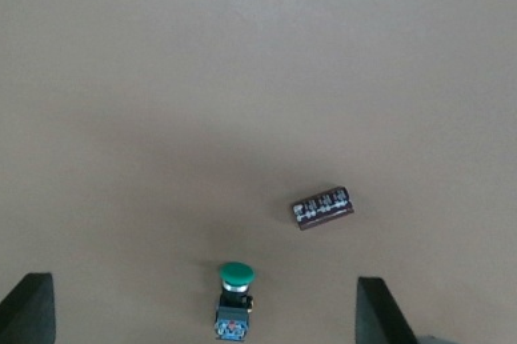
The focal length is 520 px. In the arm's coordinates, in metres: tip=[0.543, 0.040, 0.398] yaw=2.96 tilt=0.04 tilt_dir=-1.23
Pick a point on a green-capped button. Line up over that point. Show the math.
Green-capped button: pixel (236, 274)
Going straight down, the gripper lands at: (238, 126)
Offset right in the picture ≈ -0.003 m
Offset up in the picture ≈ -0.159 m
Picture right, in the arm's axes = (cos(yaw), sin(yaw)) = (cos(2.96), sin(2.96)) = (-0.984, 0.181)
Picture up, in the arm's axes = (-sin(yaw), cos(yaw)) = (-0.181, -0.984)
Move = offset right × picture right + offset up × picture up = -0.003 × (-0.984, 0.181) + (-0.159) × (-0.181, -0.984) = (0.032, 0.156) m
Goal = tip + move = (0.543, 0.040) + (0.032, 0.156) = (0.575, 0.196) m
Distance to move = √(0.032² + 0.156²) = 0.159 m
Already lined up (within 0.02 m)? 0.159 ≥ 0.02, so no
